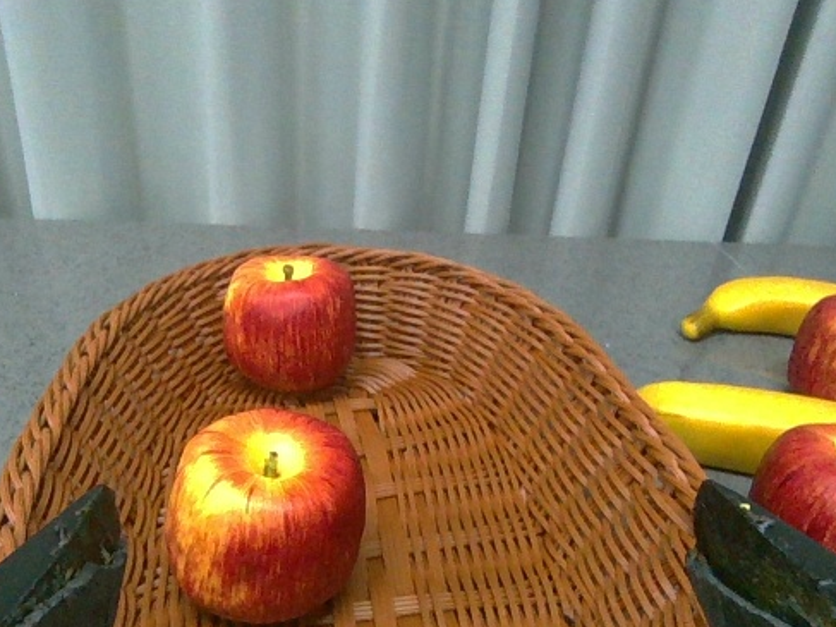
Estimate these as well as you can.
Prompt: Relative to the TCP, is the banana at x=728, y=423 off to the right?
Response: Yes

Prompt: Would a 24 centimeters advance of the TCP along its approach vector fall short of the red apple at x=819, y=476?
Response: No

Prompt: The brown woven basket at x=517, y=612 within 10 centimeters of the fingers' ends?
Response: No

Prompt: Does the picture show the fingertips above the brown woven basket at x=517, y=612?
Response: Yes

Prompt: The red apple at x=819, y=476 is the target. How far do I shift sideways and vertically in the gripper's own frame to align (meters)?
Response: Right: 0.173 meters, then down: 0.098 meters

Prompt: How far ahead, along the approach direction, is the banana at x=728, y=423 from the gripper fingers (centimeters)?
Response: Approximately 19.2 centimeters

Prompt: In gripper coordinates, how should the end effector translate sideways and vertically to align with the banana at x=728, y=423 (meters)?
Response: Right: 0.185 meters, then down: 0.129 meters

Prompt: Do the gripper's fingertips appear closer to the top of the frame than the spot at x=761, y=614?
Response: Yes

